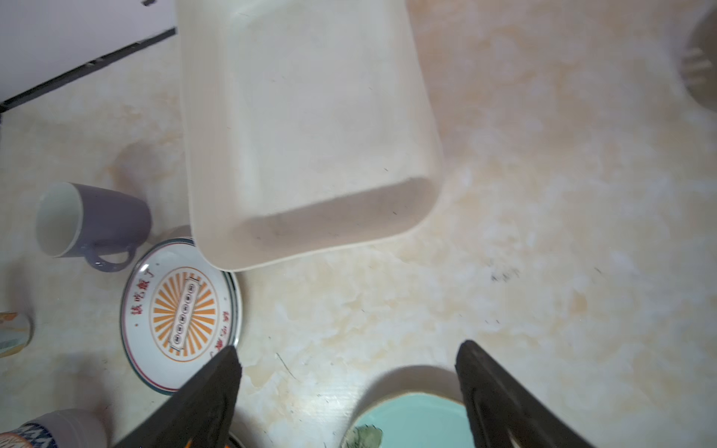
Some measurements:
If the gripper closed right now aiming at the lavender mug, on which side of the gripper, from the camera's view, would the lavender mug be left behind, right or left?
Left.
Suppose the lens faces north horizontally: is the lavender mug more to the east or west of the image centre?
West.
